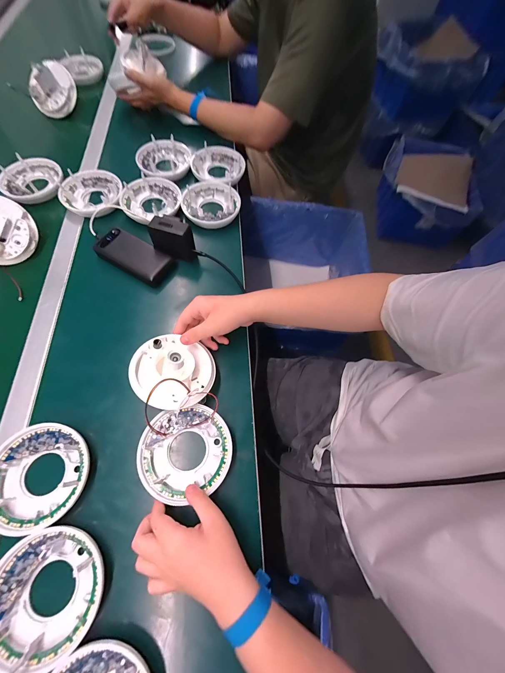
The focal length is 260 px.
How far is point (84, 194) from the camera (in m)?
0.568
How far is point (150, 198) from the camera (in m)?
0.567
